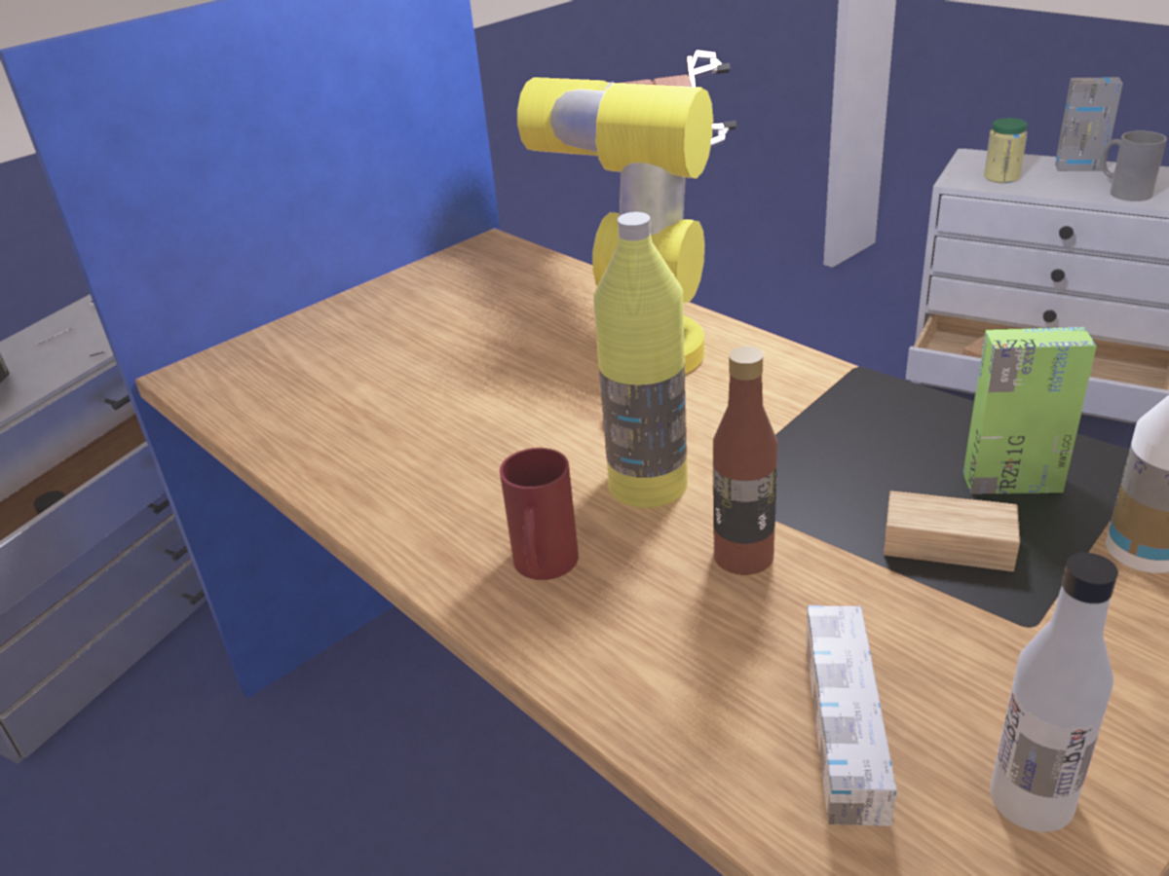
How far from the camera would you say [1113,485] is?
1085 millimetres

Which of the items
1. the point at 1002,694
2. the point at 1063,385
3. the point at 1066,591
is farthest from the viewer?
the point at 1063,385

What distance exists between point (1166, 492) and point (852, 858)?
446 millimetres

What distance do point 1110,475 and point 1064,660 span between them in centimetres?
49.3

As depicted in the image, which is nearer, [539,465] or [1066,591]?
[1066,591]

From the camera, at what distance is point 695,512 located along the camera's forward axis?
3.615 ft

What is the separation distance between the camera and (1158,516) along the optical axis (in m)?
0.941

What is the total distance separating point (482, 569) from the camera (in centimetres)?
105.2

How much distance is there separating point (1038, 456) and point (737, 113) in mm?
3422

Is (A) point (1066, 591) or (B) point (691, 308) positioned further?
(B) point (691, 308)

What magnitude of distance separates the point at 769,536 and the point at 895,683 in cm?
18.3

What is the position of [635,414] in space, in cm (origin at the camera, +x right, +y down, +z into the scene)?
(5.2, -2.4, 104.8)

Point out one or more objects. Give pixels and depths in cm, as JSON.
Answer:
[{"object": "bottle", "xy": [1057, 703], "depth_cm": 69.1}]

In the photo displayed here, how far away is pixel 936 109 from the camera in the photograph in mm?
4056

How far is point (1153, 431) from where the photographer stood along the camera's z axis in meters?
0.915

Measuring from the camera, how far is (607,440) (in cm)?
109.7

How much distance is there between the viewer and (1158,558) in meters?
0.965

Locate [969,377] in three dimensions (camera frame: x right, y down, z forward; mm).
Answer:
(811, -128, 2190)
